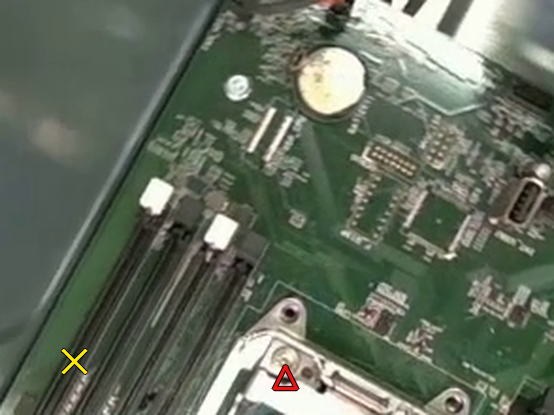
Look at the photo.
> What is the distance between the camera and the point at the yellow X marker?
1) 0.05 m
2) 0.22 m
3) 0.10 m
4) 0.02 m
2
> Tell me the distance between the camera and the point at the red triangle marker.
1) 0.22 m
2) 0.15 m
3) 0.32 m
1
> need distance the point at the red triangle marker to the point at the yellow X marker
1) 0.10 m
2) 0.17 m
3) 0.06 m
3
